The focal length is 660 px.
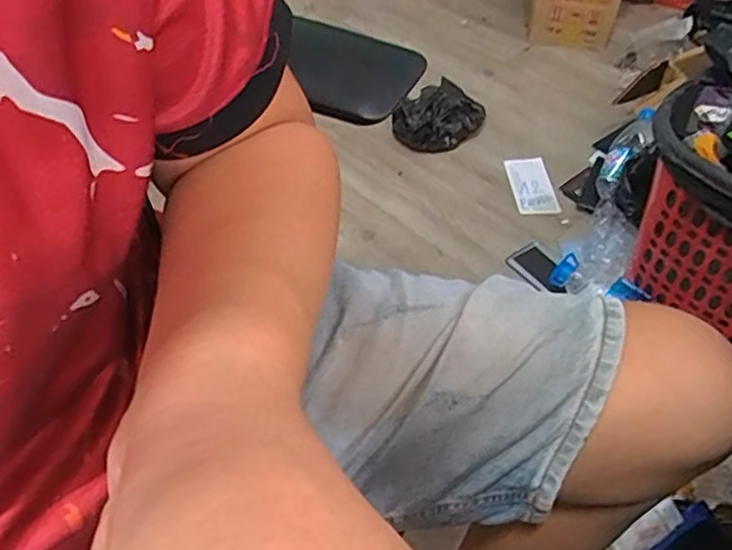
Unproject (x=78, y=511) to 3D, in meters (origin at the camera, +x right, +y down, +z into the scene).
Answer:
(-0.137, 0.113, 0.314)

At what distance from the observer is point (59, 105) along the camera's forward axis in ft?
0.75

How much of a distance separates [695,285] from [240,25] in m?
0.84

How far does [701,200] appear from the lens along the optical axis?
32.91 inches

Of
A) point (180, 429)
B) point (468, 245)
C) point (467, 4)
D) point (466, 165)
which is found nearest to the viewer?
point (180, 429)

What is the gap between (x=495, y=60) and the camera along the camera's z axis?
1636mm

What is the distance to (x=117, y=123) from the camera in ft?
0.86

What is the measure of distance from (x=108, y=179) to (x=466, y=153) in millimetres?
1198

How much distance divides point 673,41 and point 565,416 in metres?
1.56

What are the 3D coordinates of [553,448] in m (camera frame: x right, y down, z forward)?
(0.122, 0.113, 0.427)

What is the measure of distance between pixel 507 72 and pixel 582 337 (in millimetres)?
1304

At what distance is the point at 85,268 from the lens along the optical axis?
0.26 meters

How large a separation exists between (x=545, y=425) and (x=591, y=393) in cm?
3.6

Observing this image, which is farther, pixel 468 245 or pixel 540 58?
pixel 540 58

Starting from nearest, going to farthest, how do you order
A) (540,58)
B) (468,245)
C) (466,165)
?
(468,245), (466,165), (540,58)

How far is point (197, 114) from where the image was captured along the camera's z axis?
0.29 meters

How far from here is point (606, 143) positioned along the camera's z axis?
1.37 metres

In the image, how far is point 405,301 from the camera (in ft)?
1.51

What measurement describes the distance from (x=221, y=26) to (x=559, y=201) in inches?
43.76

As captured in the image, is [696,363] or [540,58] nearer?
[696,363]

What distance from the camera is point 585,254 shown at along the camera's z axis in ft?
3.80

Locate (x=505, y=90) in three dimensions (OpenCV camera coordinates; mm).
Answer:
(333, -438, 1567)

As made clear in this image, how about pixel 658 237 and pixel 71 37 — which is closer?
pixel 71 37
